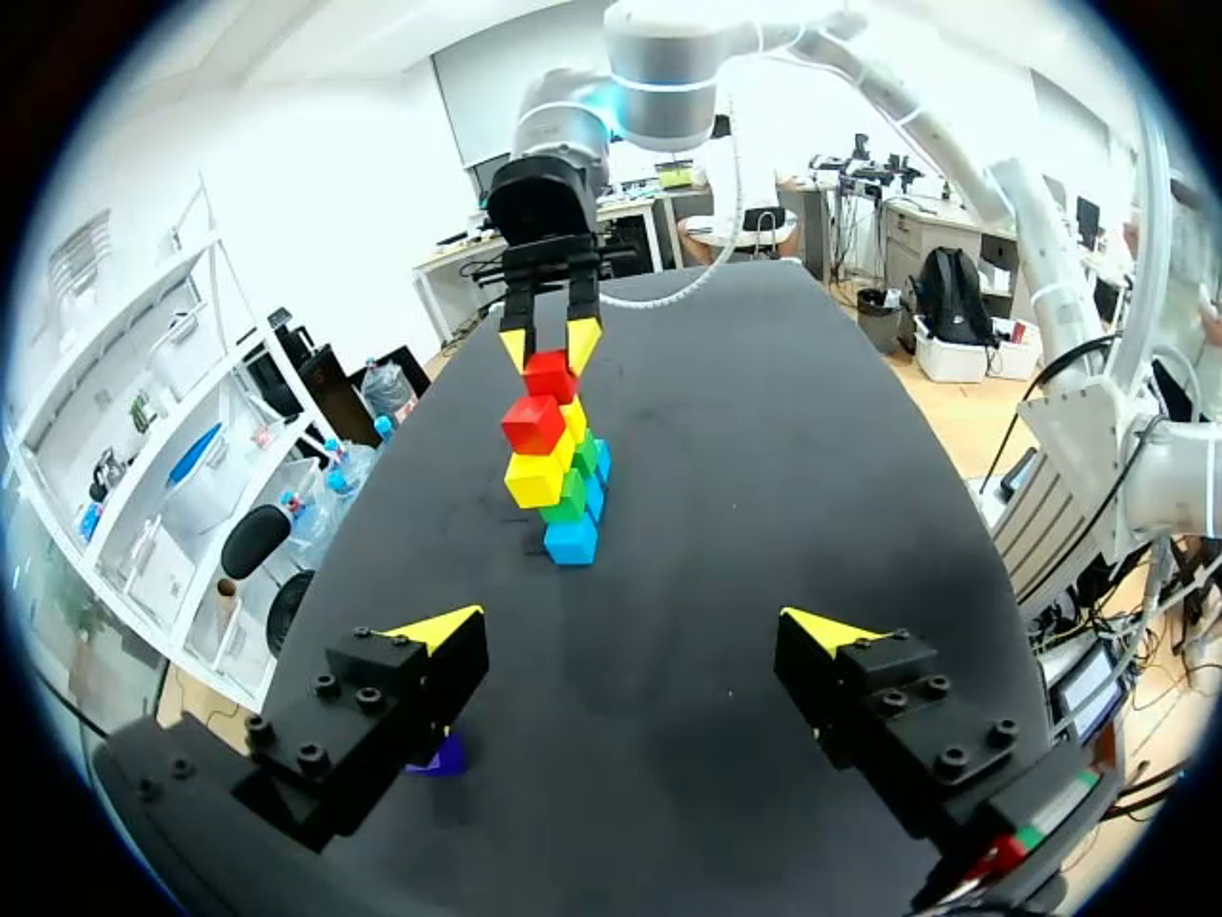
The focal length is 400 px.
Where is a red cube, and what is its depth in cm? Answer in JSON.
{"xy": [531, 425], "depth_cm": 25.5}
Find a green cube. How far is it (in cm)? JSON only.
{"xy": [569, 507], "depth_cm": 29.0}
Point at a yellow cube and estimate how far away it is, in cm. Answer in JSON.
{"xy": [575, 415], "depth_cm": 31.7}
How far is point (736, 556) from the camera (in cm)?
28.6
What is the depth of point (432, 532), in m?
0.371
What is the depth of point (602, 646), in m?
0.257
